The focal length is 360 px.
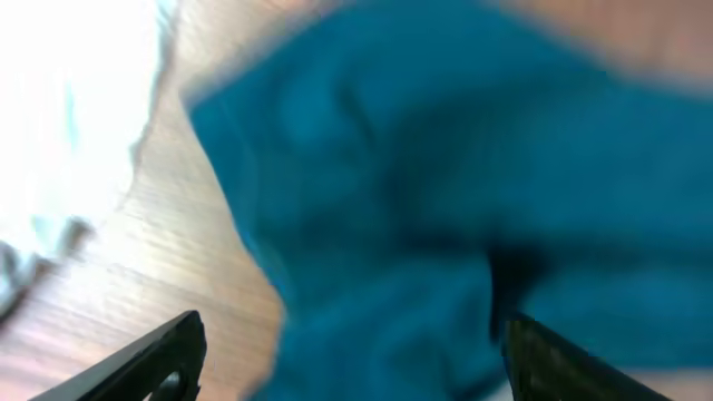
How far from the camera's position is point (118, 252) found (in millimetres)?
182

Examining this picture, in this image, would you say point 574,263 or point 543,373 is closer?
point 543,373

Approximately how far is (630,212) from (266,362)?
233mm

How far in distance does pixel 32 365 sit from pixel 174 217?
0.385 ft

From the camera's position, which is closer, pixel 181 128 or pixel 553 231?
pixel 181 128

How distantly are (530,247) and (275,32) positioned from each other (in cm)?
18.0

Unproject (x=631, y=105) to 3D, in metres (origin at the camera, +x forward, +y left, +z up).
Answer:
(0.194, -0.149, 0.052)

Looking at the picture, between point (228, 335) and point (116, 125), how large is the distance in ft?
0.405

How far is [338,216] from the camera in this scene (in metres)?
0.192

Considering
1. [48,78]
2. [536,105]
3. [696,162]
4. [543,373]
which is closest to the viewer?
[543,373]

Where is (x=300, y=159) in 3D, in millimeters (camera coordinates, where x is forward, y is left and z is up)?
(181, 28, 21)

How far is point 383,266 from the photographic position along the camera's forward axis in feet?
0.667

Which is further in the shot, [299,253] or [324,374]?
[324,374]

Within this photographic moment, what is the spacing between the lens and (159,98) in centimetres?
16.5

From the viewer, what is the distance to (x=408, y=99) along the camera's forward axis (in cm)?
17.9

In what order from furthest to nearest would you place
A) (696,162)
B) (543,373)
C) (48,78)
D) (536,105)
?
(696,162)
(536,105)
(48,78)
(543,373)

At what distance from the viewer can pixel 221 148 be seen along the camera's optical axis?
0.573 feet

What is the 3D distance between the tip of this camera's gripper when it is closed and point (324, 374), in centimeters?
14.5

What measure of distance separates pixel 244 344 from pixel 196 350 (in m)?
0.126

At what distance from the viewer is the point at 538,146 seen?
0.639ft

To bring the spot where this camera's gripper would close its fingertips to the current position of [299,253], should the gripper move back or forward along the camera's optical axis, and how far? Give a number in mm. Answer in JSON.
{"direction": "forward", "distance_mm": 100}

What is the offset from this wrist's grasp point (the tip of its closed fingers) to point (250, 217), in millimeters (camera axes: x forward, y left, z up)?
(91, 54, 25)

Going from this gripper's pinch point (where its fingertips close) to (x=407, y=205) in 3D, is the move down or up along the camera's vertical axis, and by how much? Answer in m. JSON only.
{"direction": "up", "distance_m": 0.031}

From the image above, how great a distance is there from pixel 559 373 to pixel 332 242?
0.136m

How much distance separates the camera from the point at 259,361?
211mm

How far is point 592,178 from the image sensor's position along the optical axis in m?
0.204

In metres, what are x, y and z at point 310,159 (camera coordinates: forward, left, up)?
(0.182, 0.023, 0.021)
